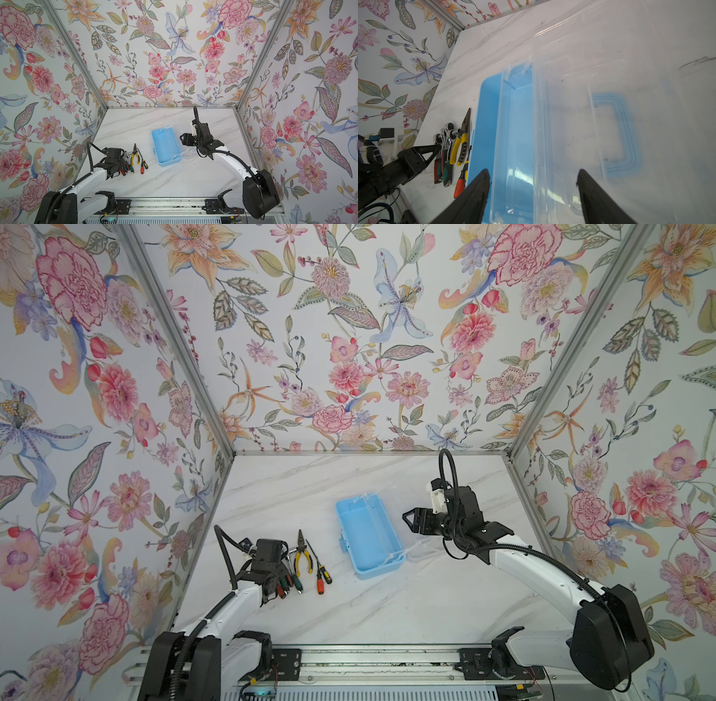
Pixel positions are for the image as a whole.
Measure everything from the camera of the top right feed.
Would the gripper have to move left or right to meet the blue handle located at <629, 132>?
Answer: That's right.
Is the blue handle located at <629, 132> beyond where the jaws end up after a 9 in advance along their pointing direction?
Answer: No
